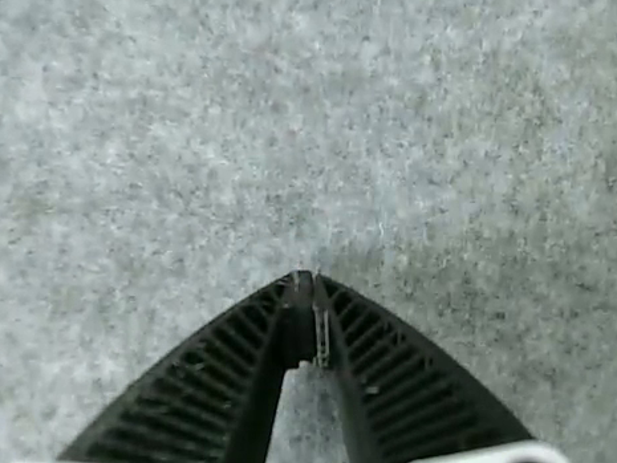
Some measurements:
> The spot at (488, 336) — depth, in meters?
Somewhere near 0.130 m.
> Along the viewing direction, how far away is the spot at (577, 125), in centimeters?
The spot at (577, 125) sits about 12.9 cm away.
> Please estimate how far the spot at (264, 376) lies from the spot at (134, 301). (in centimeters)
My estimate is 4.8 cm.
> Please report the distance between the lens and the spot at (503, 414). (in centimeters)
8.6 cm from the camera.
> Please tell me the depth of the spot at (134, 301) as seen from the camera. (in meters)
I'd say 0.137 m.
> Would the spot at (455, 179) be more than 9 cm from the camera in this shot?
Yep.
